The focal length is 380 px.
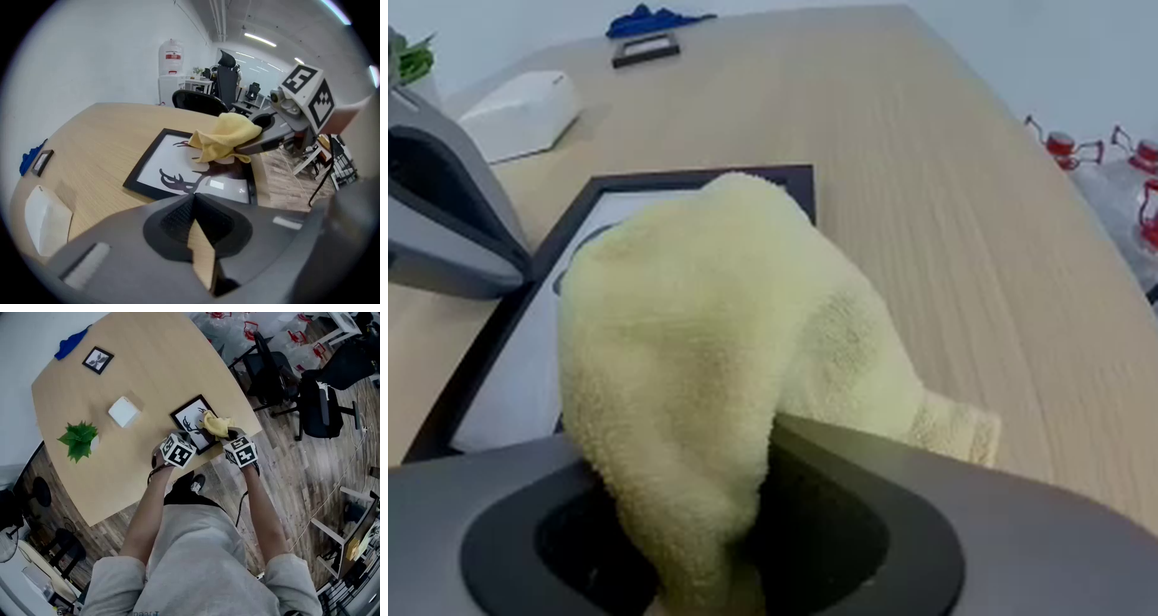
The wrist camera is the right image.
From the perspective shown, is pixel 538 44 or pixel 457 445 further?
pixel 538 44

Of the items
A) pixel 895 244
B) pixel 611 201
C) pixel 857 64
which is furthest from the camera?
pixel 857 64

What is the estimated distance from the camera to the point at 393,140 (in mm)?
110

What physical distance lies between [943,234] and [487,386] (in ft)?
0.73

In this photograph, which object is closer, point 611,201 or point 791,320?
point 791,320

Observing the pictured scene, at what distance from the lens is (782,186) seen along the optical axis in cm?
20.9

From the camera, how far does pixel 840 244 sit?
189 mm

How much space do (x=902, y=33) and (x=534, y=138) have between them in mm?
529

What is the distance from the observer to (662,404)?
79mm

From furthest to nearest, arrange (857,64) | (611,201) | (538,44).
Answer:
(538,44) → (857,64) → (611,201)

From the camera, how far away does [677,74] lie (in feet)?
1.40

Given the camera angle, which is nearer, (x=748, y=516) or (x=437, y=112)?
(x=748, y=516)

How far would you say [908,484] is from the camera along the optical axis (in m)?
0.07

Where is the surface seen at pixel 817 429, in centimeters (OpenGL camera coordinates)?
(1.1, -3.0, -9.4)

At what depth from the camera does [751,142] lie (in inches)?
10.66

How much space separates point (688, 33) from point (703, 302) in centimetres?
78.0

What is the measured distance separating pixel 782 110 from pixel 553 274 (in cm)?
24.1

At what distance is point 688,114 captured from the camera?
0.32 metres

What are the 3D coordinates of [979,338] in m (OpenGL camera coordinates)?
(0.082, -0.014, -0.148)

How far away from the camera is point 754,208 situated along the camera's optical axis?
0.307 feet

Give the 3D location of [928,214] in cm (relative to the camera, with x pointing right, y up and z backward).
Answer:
(8.5, 4.8, -19.8)

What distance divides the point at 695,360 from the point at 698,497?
0.100 ft

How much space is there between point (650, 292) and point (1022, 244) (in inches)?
7.19
